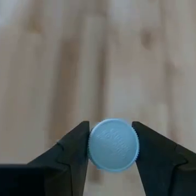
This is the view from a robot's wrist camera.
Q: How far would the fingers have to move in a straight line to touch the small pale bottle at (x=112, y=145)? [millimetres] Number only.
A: 22
